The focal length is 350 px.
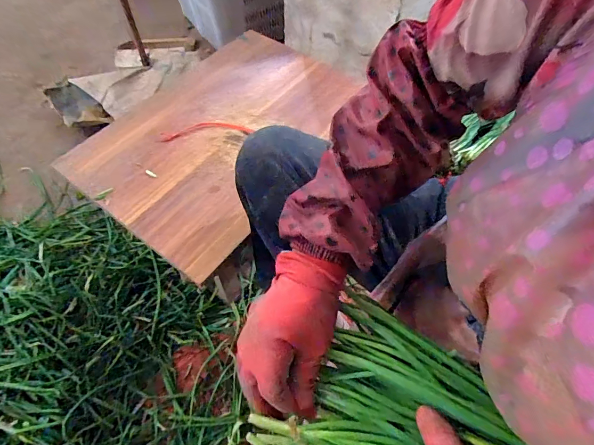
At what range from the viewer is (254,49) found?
840 millimetres

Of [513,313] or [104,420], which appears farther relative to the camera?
[104,420]

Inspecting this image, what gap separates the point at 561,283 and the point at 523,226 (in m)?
0.04

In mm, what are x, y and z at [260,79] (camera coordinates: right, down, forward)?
(-79, -310, 763)

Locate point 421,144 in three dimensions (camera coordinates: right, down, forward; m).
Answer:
(0.110, -0.069, 0.314)

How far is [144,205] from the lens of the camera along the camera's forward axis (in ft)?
1.94

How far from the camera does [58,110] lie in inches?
42.37

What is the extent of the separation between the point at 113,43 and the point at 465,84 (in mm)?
1415

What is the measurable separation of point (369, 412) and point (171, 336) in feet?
1.79

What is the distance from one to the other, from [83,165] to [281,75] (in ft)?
1.43

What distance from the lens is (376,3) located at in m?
0.88

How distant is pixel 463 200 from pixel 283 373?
195 millimetres

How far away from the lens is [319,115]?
735mm

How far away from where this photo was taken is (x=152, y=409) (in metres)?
0.65

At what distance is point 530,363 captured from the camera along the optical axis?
8.82 inches

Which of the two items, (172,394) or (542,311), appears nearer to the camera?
(542,311)

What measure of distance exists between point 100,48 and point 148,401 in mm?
1268

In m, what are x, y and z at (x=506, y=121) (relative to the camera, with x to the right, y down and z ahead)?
(0.172, -0.083, 0.291)

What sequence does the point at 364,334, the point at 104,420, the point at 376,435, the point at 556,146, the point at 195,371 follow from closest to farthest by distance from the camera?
the point at 556,146
the point at 376,435
the point at 364,334
the point at 104,420
the point at 195,371

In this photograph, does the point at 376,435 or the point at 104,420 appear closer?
the point at 376,435

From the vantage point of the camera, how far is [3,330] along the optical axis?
595 mm

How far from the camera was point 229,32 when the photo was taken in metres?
1.33

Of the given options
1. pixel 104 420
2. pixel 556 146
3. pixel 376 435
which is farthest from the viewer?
pixel 104 420
